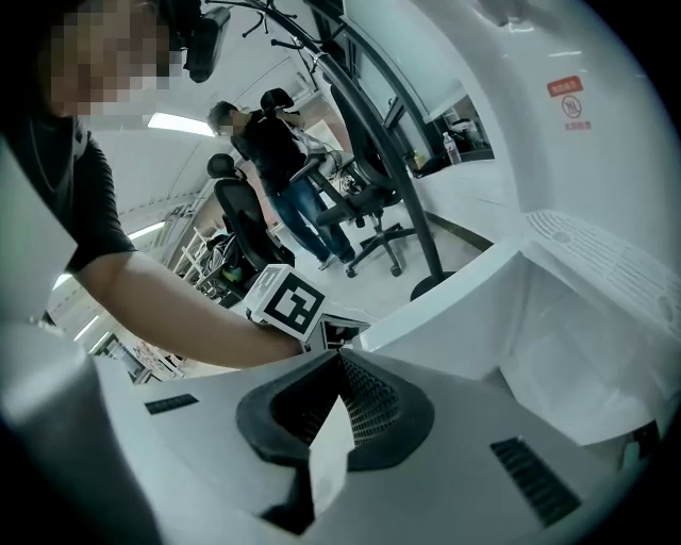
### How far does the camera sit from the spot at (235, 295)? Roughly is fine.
0.88 meters

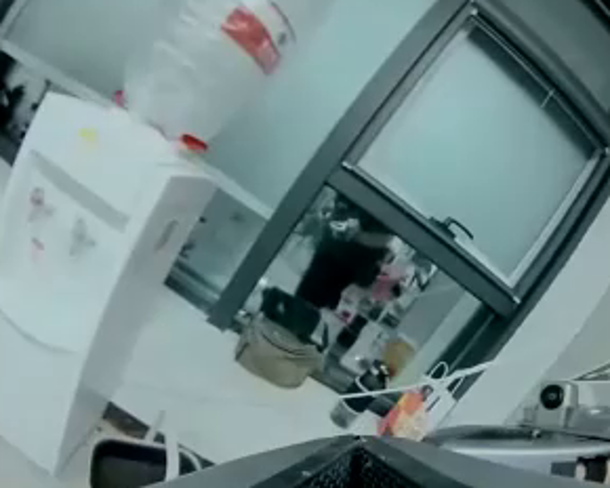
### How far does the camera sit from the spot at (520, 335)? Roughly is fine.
0.94 meters

